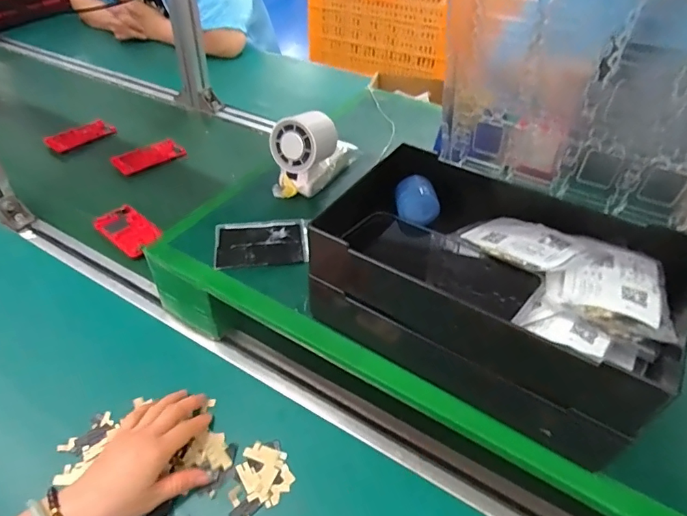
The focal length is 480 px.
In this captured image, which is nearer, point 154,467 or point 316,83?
point 154,467

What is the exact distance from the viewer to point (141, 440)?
413 mm

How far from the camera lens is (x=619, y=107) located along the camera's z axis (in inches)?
13.40

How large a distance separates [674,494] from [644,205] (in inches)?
8.22

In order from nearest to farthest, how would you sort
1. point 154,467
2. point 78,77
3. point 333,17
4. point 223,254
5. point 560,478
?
point 560,478
point 154,467
point 223,254
point 78,77
point 333,17

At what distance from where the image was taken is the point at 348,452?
18.30 inches

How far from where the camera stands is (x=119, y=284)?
605mm

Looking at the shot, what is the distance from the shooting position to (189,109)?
3.177 ft

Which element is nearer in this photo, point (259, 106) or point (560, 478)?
point (560, 478)

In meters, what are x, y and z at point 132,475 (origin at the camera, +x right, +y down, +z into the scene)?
(-0.177, 0.182, 0.385)

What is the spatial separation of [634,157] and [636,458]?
8.48 inches

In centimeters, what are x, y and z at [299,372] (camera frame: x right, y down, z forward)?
(-4.9, 12.5, 51.6)

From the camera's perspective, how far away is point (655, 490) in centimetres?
34.7

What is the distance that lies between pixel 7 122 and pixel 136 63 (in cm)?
34.9

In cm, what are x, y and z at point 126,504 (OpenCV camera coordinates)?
(-17.8, 20.1, 37.4)

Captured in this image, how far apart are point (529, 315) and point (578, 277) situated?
1.87 inches

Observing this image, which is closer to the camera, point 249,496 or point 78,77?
point 249,496

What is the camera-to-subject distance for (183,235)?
0.532m

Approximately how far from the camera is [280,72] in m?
1.213

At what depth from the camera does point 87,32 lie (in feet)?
4.206

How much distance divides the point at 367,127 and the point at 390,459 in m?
0.513

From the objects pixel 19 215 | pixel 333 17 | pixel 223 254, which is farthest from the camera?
pixel 333 17

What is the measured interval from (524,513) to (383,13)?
1710 mm
